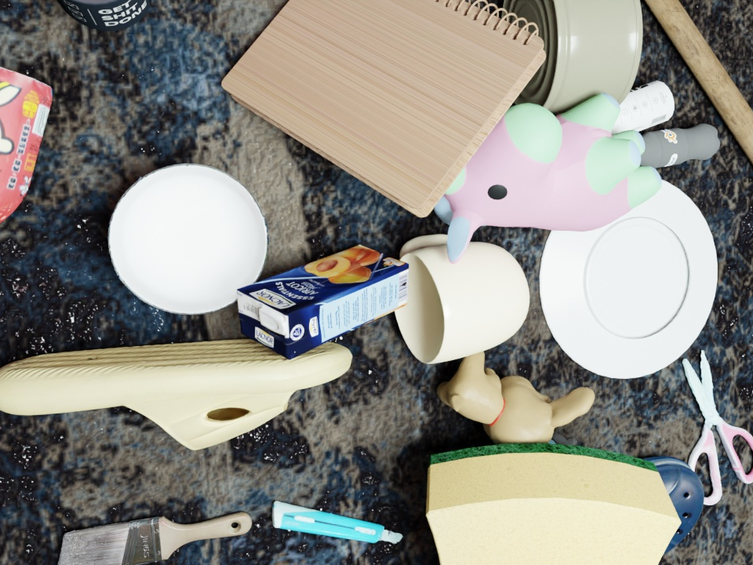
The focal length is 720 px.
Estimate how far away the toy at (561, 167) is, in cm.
61.8
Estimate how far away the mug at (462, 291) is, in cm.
63.1
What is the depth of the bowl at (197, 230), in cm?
56.3
